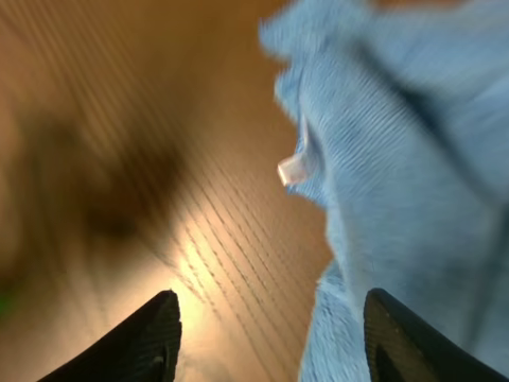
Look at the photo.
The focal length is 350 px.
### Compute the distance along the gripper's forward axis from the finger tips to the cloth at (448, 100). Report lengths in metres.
Along the tool axis, the cloth at (448, 100) sits beyond the tool tip by 0.112 m.

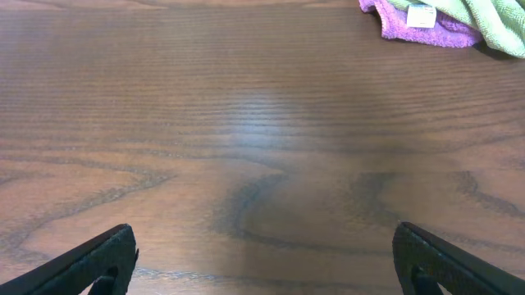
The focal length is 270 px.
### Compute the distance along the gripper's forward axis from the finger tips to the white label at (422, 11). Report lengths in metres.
Along the tool axis, the white label at (422, 11) sits beyond the tool tip by 0.182 m.

